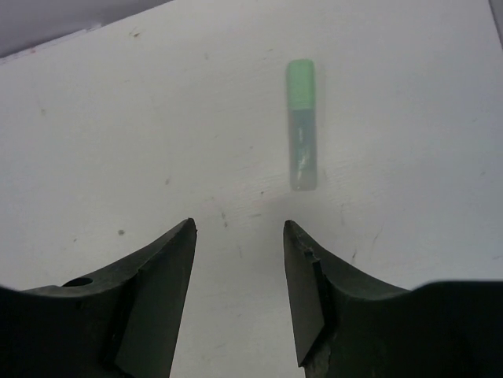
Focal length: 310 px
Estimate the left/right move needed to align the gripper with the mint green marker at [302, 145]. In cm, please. 5.1 cm right
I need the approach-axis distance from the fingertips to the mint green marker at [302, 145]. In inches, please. 5.0 in
